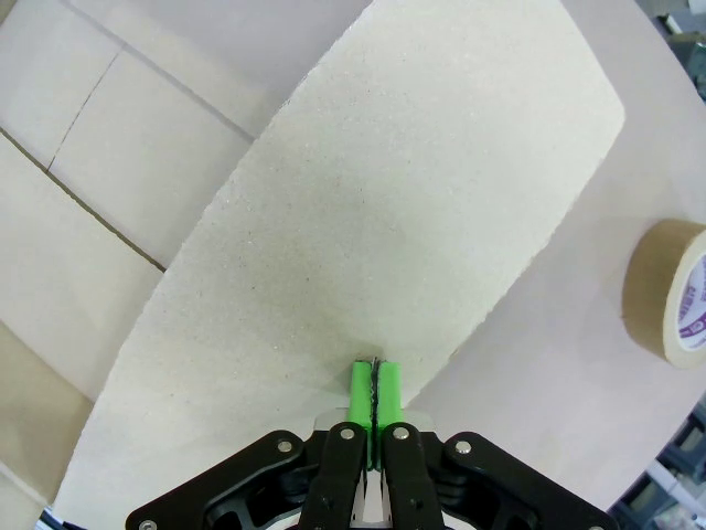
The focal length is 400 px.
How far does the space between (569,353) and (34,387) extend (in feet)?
1.265

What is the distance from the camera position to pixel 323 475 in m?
0.085

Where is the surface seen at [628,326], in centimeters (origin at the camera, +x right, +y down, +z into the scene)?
(21.8, 4.2, 26.5)

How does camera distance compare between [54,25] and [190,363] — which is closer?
[190,363]

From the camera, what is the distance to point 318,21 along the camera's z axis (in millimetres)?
196

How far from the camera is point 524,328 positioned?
0.842ft

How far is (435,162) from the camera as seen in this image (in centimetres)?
12.6

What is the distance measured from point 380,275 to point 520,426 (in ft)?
0.727

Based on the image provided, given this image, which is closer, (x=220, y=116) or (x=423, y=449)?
(x=423, y=449)

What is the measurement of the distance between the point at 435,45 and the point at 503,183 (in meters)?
0.053

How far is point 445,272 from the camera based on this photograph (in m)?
0.141

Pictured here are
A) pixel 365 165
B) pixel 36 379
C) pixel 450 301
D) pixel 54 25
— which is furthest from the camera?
pixel 36 379

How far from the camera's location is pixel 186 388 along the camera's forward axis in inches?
5.29

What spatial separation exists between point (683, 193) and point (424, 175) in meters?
0.281

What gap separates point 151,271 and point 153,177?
0.056 meters

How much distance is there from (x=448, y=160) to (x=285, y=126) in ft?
0.177

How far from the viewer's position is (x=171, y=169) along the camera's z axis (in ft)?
0.682

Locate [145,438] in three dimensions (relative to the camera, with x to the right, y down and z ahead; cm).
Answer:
(-8.5, 6.7, 13.7)

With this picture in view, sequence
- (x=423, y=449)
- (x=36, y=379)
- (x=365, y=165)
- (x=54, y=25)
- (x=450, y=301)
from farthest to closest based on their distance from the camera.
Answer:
(x=36, y=379) → (x=54, y=25) → (x=450, y=301) → (x=365, y=165) → (x=423, y=449)

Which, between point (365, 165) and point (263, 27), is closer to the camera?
point (365, 165)

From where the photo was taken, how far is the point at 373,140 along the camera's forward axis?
12.1 cm

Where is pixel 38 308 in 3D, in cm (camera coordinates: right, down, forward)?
(-21.9, 2.4, 21.5)

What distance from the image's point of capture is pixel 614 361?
0.905 ft
